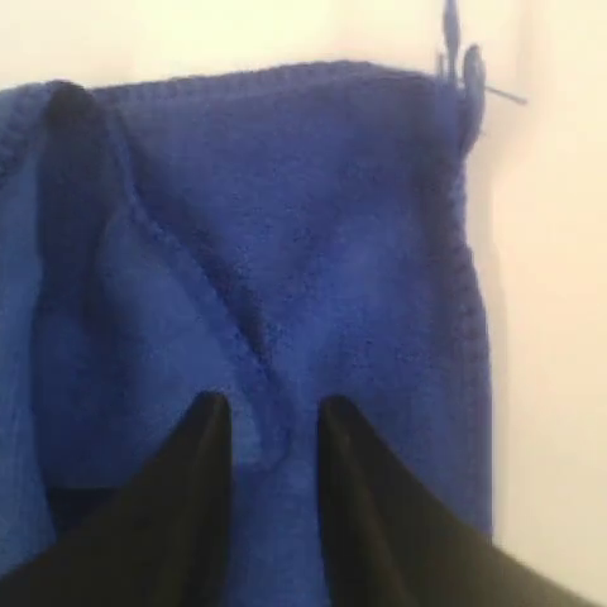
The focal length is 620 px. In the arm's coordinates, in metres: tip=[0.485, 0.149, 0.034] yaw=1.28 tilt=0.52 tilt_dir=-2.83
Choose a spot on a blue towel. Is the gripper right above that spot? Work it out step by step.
Blue towel: pixel (91, 258)
Spot straight below the gripper: (292, 427)
Gap right in the picture: about -0.051 m
Gap up in the picture: about 0.038 m
Picture right, in the arm's axes = (cos(yaw), sin(yaw)) = (cos(1.28), sin(1.28)) = (0.287, 0.958)
Picture up, in the arm's axes = (-sin(yaw), cos(yaw)) = (-0.958, 0.287)
Move = gap right * picture right + gap up * picture up = -0.051 * (0.287, 0.958) + 0.038 * (-0.958, 0.287) = (-0.051, -0.038) m
Goal = tip + move = (0.485, 0.149) + (-0.051, -0.038) = (0.434, 0.111) m
Distance to move = sqrt((-0.051)^2 + (-0.038)^2) = 0.064 m
Lined up (within 0.02 m)? 0.064 >= 0.02, so no
